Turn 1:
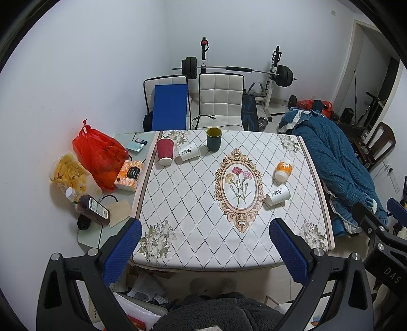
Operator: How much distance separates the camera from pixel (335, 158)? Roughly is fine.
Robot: Approx. 112 centimetres.
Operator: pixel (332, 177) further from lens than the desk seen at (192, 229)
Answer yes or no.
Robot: Yes.
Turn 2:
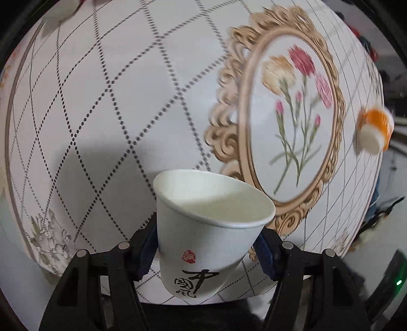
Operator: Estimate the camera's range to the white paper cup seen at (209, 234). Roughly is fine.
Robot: Approx. 6 centimetres.
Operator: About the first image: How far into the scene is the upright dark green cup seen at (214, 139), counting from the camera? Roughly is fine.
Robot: Approx. 69 centimetres.
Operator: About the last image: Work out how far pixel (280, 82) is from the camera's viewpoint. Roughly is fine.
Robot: Approx. 10 centimetres.
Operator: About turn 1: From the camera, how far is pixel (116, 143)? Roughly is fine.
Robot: Approx. 66 centimetres.
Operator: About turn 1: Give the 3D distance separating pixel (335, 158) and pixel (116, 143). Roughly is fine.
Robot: Approx. 176 centimetres.
